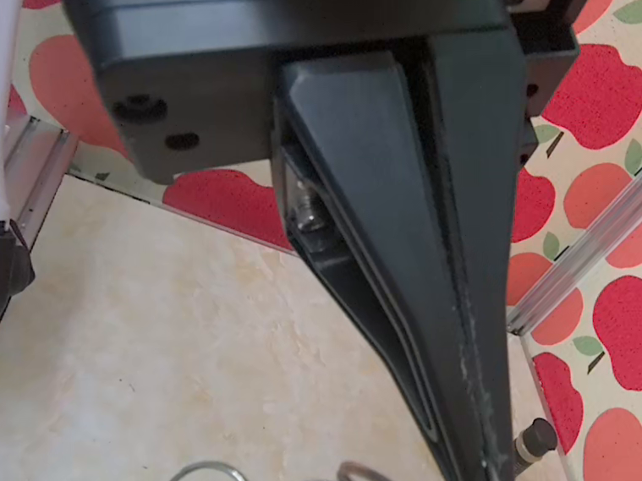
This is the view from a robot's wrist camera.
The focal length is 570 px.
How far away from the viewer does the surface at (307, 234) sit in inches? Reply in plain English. Measured from the camera, the surface at (307, 234) is 5.6 inches away.
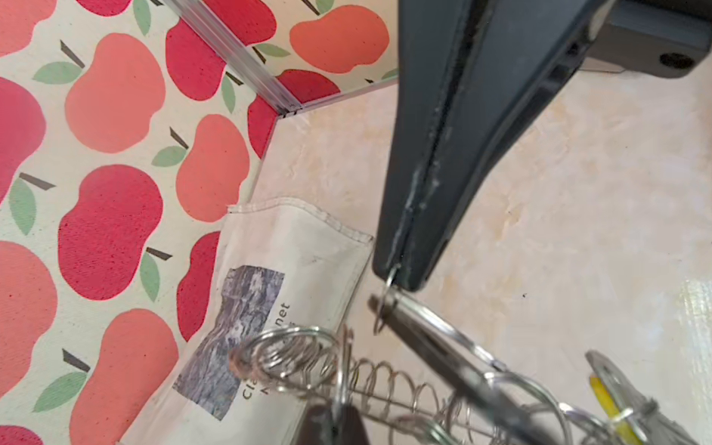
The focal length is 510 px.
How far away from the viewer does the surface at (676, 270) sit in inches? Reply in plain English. Measured from the camera, the surface at (676, 270) is 18.6 inches away.
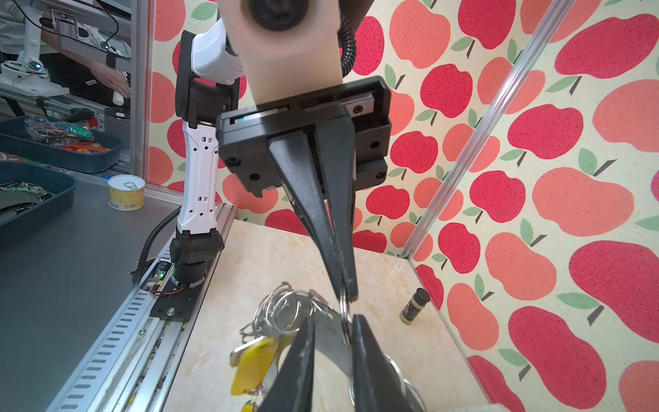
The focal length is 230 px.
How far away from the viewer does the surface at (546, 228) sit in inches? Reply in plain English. Measured from the camera, the surface at (546, 228) is 23.3 inches away.
